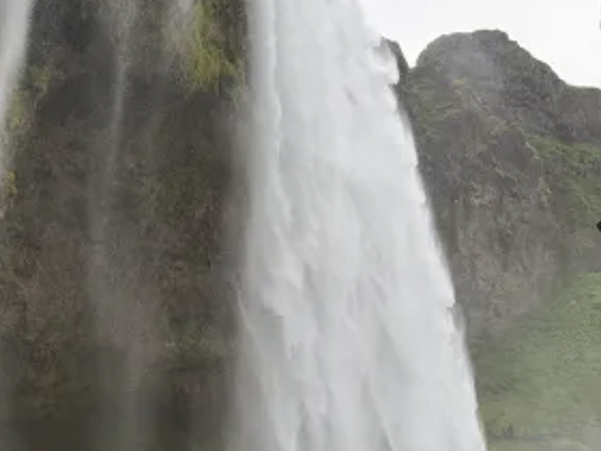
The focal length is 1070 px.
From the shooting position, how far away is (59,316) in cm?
2014

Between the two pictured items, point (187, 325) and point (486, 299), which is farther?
point (486, 299)

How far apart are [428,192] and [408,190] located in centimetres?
2068

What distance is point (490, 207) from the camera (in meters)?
45.6

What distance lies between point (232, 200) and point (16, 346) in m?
5.30

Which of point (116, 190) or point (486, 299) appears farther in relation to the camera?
point (486, 299)

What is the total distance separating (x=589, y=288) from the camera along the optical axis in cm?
5000

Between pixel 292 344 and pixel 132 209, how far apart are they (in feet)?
14.0

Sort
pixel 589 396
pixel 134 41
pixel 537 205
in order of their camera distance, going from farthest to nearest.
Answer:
pixel 537 205, pixel 589 396, pixel 134 41

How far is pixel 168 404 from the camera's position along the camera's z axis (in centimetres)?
2304

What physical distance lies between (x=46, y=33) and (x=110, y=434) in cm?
848

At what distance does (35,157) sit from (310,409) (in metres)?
7.19

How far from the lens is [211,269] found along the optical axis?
73.7 feet

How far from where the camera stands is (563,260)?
5082 cm

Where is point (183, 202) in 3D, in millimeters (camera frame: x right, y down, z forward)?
(-2424, -465, 22061)

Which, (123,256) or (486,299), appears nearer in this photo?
(123,256)

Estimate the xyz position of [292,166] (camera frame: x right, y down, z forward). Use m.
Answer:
(-0.16, -1.19, 21.64)

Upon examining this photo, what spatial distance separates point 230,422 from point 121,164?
19.5 feet

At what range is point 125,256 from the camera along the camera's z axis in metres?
21.6

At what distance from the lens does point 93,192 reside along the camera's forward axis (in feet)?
68.6

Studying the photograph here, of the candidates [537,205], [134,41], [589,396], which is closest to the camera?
[134,41]

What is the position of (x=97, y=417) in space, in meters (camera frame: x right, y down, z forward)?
(-4.19, 3.96, 21.96)

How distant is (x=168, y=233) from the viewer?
22194 millimetres
